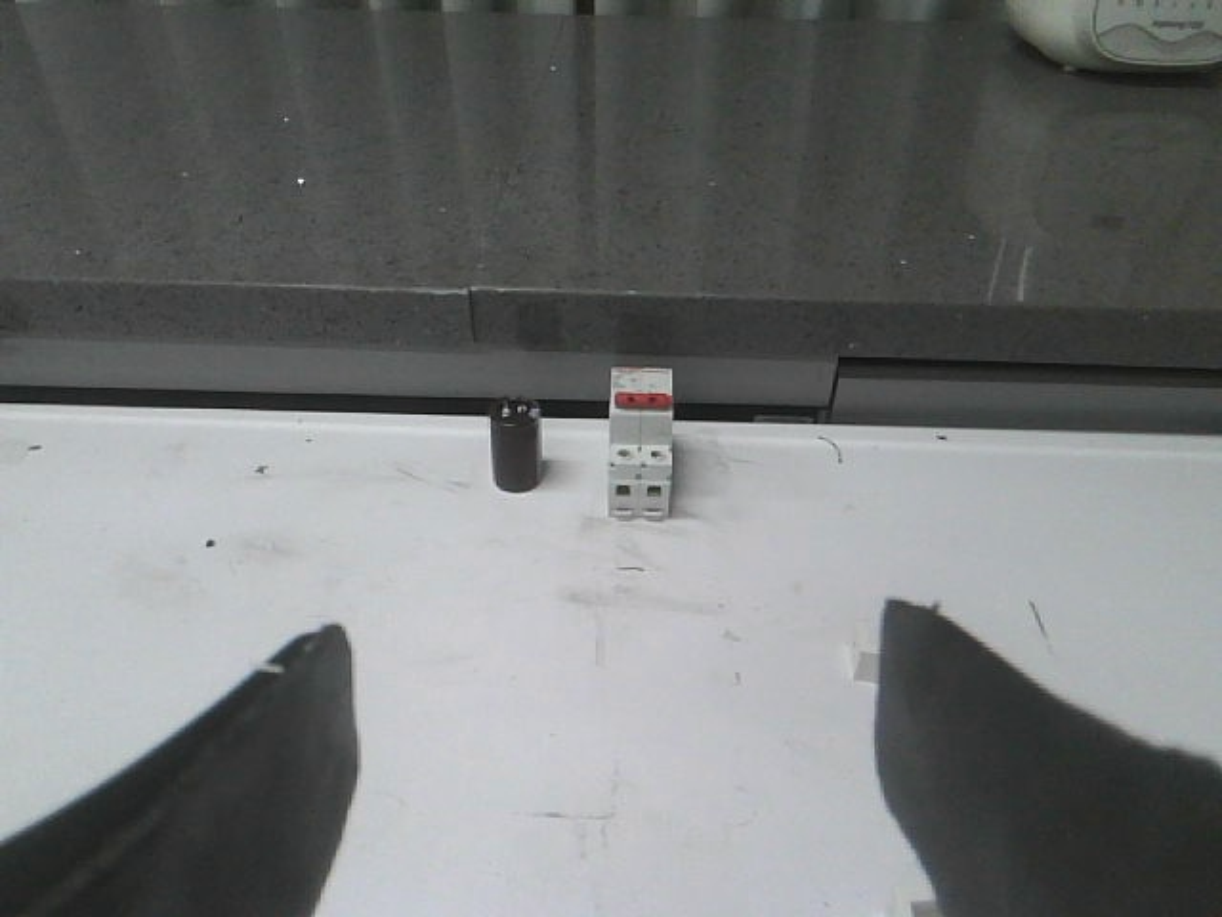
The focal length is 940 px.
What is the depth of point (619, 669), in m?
0.459
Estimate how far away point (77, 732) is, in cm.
42.8
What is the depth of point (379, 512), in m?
0.544
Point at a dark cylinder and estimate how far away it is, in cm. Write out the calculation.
Position in the image: (516, 415)
Endpoints: (514, 398), (518, 491)
Apparent size = √((518 − 514)² + (491 − 398)²) = 93 px
Real size ≈ 5.7 cm
Depth = focal length × real size / apparent size = 940 × 5.7 / 93 = 57.6 cm
